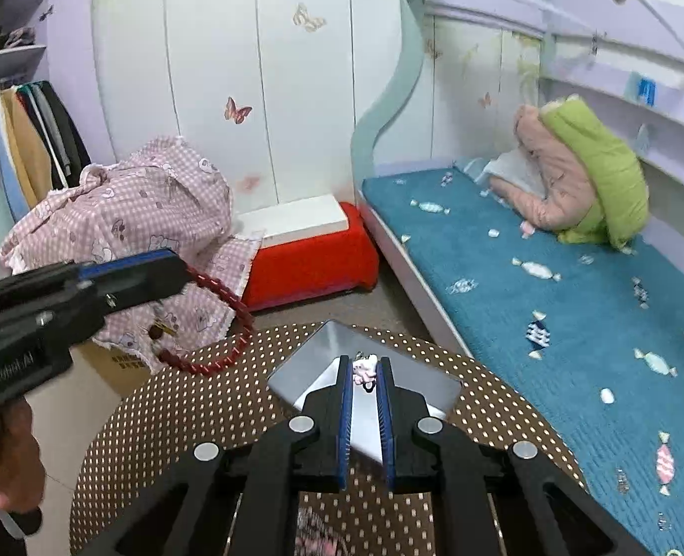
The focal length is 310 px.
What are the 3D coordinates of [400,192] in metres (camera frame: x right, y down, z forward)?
(0.255, -0.381, 1.310)

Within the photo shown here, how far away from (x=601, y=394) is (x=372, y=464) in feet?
2.101

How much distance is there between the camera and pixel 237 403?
0.995ft

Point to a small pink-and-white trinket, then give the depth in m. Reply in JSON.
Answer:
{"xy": [364, 370], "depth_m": 0.217}

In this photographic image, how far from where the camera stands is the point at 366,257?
1316 mm

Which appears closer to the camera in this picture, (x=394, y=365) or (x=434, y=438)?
(x=434, y=438)

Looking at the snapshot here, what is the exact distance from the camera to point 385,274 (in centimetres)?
154.2

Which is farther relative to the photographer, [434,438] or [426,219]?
[426,219]

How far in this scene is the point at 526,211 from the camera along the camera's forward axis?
41.26 inches

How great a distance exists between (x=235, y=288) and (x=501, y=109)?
1609mm

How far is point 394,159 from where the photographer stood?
143.2cm

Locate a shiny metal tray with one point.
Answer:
(333,349)

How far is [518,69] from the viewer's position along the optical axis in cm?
118.6

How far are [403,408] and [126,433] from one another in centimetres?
36.4

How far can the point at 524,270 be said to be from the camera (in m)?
0.845

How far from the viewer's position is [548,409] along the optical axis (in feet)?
1.608

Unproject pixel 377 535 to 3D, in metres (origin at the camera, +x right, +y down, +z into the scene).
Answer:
(0.025, 0.211, 0.186)

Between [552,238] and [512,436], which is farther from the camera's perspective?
[552,238]

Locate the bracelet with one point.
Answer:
(224, 314)

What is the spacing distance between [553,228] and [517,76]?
976 millimetres
